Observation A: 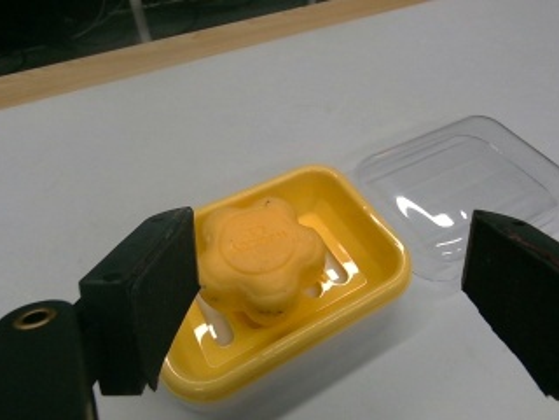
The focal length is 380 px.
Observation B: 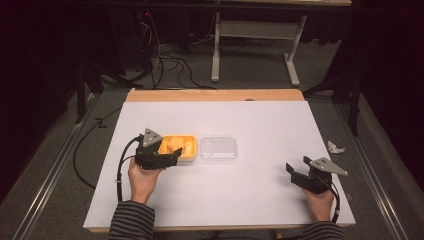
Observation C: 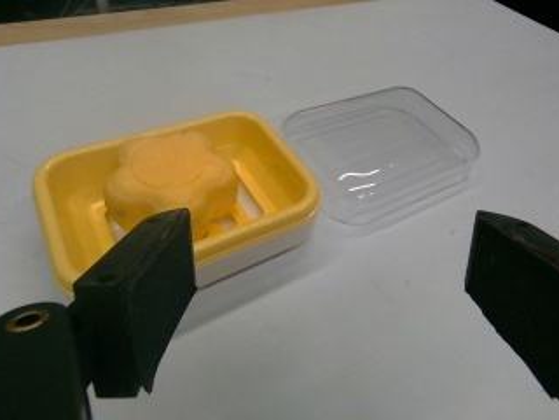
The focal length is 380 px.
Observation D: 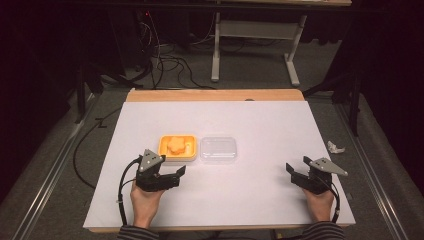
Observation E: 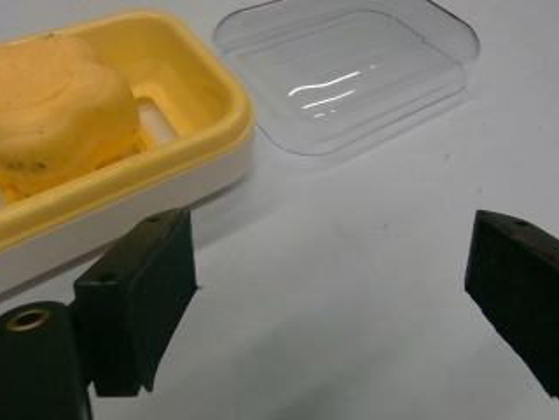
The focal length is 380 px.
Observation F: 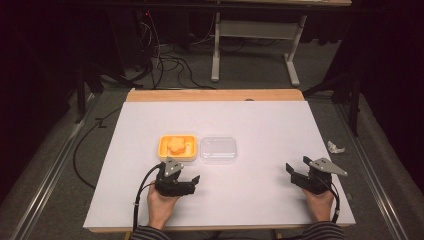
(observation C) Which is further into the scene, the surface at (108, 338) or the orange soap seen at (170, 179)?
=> The orange soap seen at (170, 179).
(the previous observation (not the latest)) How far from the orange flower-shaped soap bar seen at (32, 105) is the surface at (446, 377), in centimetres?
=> 15.8cm.
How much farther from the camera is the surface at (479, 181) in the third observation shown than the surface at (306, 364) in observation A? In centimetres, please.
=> 8.2cm.
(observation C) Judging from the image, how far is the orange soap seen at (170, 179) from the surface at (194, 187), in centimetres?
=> 1.2cm.
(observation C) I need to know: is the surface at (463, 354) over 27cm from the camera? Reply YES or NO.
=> NO.
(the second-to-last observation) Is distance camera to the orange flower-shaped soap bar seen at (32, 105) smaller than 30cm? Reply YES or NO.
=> YES.
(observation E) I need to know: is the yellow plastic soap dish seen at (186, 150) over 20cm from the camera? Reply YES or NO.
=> NO.
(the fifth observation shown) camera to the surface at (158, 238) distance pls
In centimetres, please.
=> 7.9cm.
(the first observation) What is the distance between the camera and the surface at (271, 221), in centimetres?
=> 18.8cm.
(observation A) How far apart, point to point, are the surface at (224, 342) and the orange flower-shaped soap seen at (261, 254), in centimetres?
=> 5.2cm.
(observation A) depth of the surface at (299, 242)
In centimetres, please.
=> 18.2cm.
